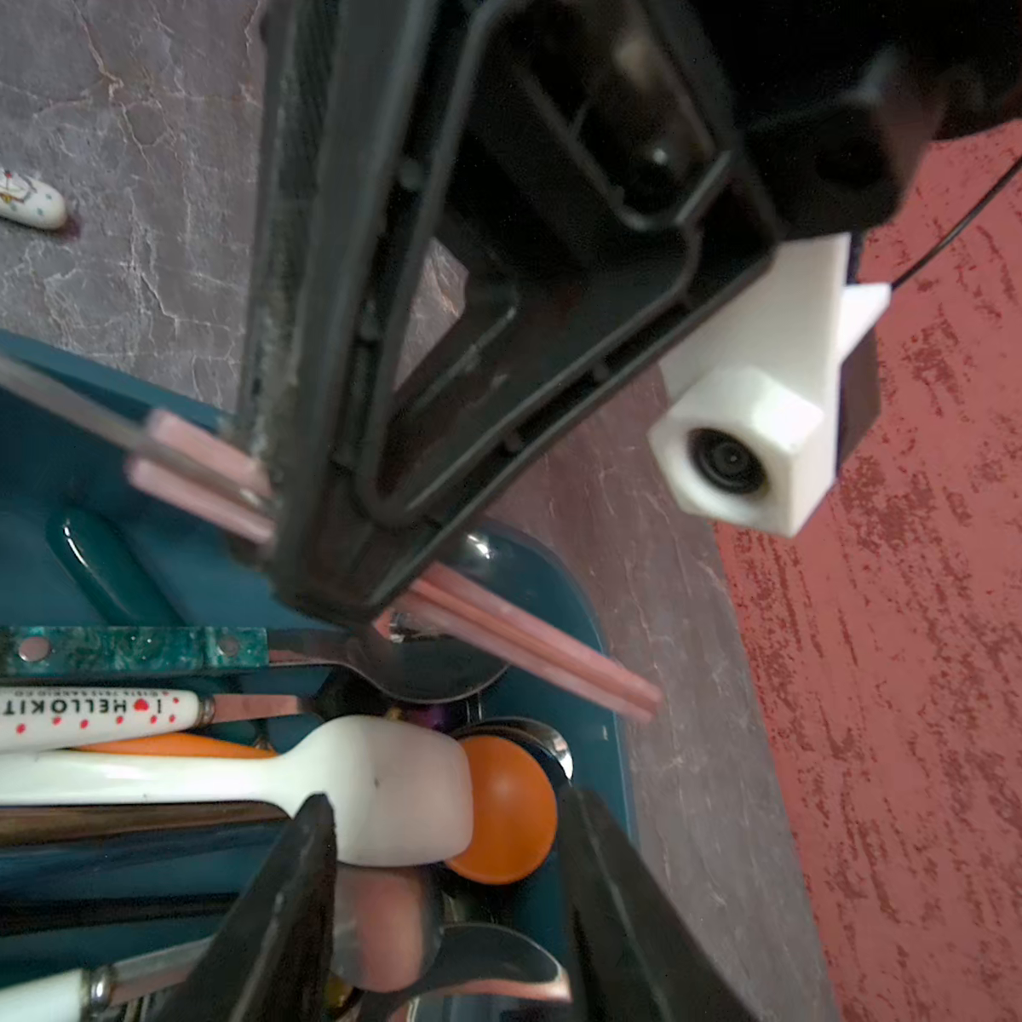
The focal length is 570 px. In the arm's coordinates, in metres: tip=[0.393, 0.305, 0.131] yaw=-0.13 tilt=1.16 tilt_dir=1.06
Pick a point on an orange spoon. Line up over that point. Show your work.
Orange spoon: at (518, 818)
Where the gripper would land: (238, 844)
Gap right in the image ≈ 0.081 m
Gap up in the image ≈ 0.010 m
Image right, in the arm's axes = (cos(yaw), sin(yaw)) = (cos(-0.13), sin(-0.13)) = (0.992, -0.130)
Image up, in the arm's axes = (-sin(yaw), cos(yaw)) = (0.130, 0.992)
Move = gap right × image right + gap up × image up = 0.081 × (0.992, -0.130) + 0.010 × (0.130, 0.992) = (0.082, -0.001) m
Target = tip + move = (0.393, 0.305) + (0.082, -0.001) = (0.475, 0.304) m
Distance to move = √(0.082² + (-0.001)²) = 0.082 m
Lined up before the move (within 0.02 m)? 0.082 ≥ 0.02, so no
